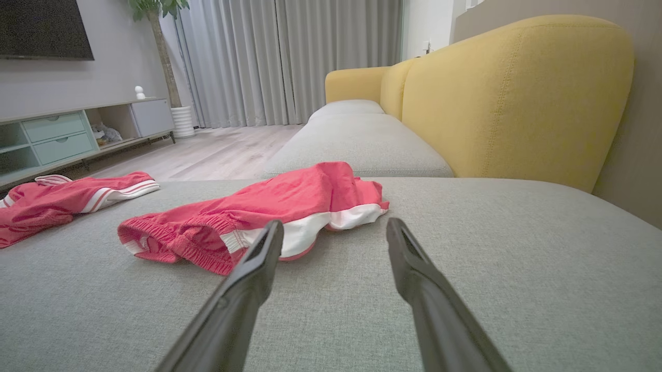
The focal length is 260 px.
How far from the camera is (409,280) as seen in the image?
0.083 metres

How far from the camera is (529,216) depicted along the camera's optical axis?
33.4 cm

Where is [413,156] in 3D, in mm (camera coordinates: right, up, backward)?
(231, 141, -717)

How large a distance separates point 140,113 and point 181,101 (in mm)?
965

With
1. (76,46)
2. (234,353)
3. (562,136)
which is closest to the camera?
(234,353)

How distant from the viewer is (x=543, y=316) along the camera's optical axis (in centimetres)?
20.2

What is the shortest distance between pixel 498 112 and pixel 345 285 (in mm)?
562

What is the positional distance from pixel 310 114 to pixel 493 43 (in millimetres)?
3400

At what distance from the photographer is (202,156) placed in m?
2.308

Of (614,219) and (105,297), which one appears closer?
(105,297)

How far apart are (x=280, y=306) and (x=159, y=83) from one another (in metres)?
3.857

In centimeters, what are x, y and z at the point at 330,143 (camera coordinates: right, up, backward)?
(-0.2, 20.6, -82.8)

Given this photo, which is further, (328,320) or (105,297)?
(105,297)

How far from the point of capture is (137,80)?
9.068ft

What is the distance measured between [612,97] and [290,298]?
29.79 inches

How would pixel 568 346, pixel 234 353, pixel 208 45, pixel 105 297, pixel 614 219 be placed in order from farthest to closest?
pixel 208 45 > pixel 614 219 > pixel 105 297 > pixel 568 346 > pixel 234 353

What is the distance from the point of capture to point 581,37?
0.478 m

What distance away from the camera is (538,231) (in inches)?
11.95

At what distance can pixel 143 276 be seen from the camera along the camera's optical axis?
0.870 ft

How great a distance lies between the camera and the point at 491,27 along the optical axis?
1.105 meters

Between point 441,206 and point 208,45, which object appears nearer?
point 441,206

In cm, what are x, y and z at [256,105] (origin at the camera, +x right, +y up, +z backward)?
(-111.4, 150.2, -376.8)

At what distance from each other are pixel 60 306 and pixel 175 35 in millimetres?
4396
